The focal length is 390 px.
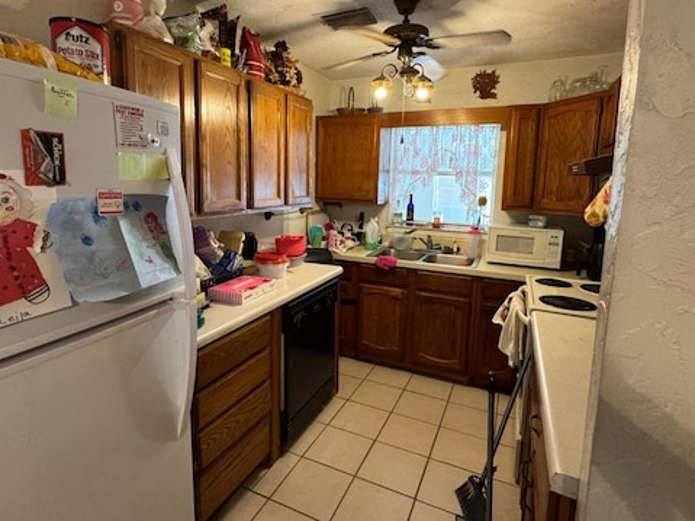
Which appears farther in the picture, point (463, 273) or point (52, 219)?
point (463, 273)

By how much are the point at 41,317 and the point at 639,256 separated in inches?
43.1

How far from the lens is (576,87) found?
2784 millimetres

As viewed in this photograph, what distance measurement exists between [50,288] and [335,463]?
178 cm

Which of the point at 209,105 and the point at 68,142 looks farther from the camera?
the point at 209,105

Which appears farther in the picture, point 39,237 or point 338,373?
point 338,373

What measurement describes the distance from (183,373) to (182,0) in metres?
1.94

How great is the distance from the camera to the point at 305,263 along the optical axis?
2739 mm

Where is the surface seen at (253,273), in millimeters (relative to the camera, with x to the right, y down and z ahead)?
(-582, 70, 2351)

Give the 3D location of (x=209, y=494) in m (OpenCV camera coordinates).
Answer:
(-0.57, 0.96, 1.65)

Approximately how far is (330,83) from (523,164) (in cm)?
186

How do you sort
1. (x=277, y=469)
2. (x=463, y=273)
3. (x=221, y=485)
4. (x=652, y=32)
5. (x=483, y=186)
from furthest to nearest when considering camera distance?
(x=483, y=186) > (x=463, y=273) > (x=277, y=469) > (x=221, y=485) > (x=652, y=32)

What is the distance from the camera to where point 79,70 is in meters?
1.00

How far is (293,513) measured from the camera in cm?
183

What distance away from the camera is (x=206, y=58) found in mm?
1745

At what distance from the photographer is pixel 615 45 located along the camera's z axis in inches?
101

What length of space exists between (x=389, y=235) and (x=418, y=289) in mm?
747

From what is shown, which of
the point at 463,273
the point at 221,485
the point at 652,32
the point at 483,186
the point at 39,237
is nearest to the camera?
the point at 652,32

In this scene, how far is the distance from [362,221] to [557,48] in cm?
198

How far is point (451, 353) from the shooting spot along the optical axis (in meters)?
2.95

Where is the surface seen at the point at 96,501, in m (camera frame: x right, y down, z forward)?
(-0.64, 0.60, 1.00)

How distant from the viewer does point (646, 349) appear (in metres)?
0.63

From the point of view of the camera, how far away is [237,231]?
2472 millimetres
